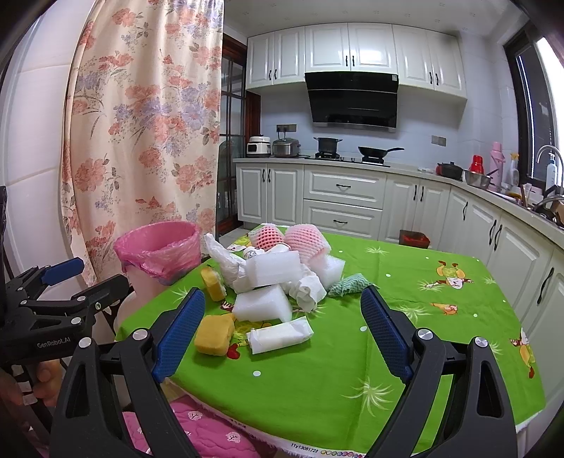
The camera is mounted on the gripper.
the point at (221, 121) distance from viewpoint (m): 2.1
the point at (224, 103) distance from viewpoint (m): 2.1
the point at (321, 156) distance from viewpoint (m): 2.0
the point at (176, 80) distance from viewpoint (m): 0.6
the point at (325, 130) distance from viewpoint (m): 2.2
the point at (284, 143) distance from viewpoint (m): 2.1
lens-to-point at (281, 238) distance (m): 0.5
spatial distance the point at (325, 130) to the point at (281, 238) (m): 2.1
